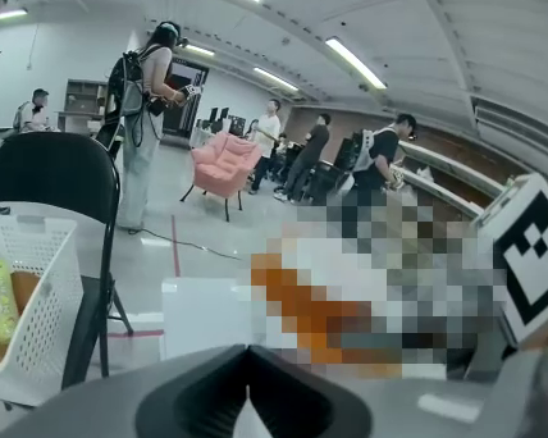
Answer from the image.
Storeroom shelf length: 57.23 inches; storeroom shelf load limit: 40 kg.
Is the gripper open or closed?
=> Closed, with the tips together
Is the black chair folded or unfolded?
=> The black chair is unfolded.
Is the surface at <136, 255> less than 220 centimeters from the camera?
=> yes
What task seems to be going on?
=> People wearing backpacks and head-mounted gear seem to be using handheld devices, perhaps to record data, but the exact task isn't clear.
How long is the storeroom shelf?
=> 57.23 inches
